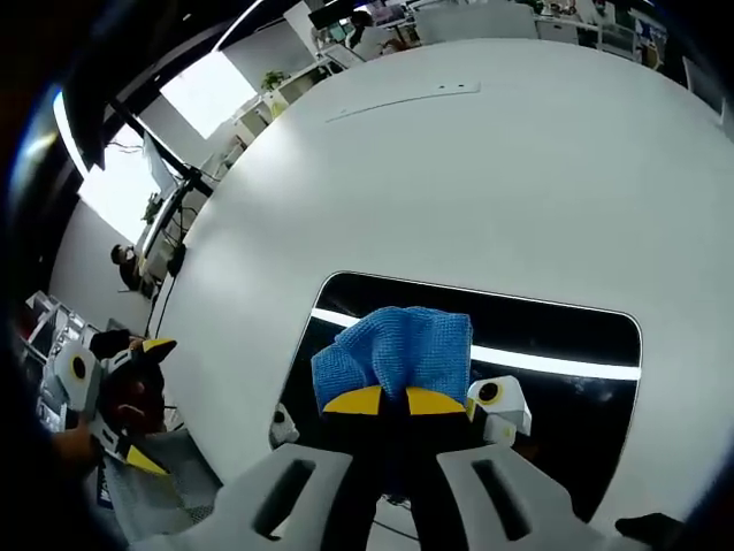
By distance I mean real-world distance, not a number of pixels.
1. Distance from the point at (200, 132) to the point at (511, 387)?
5569 mm
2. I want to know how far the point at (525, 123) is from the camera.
188 mm
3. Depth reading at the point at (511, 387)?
99 mm
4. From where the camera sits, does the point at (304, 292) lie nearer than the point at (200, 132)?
yes
